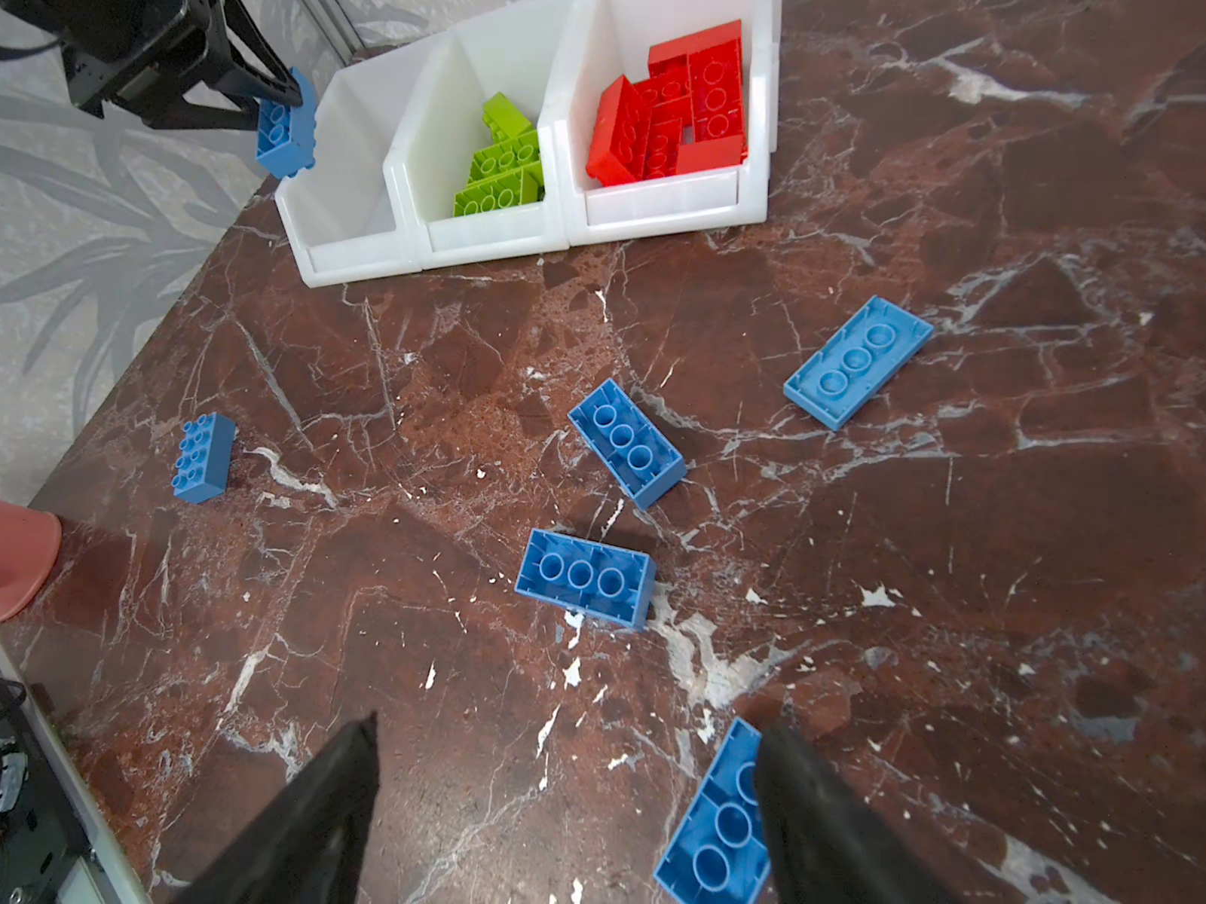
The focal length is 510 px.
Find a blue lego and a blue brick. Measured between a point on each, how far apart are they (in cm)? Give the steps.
Blue lego: at (881, 337), depth ≈ 25.4 cm
Blue brick: at (640, 456), depth ≈ 26.9 cm
Difference in the image plane ≈ 13.1 cm
Depth difference = 26.9 - 25.4 = 1.5 cm
Straight-line distance = √(difference in the image plane² + depth difference²) = √(13.1² + 1.5²) = 13.2 cm
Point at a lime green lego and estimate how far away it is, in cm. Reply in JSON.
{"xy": [504, 117], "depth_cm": 40.4}
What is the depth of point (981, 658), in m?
0.200
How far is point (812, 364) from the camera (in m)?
0.260
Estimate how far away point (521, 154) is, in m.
0.371
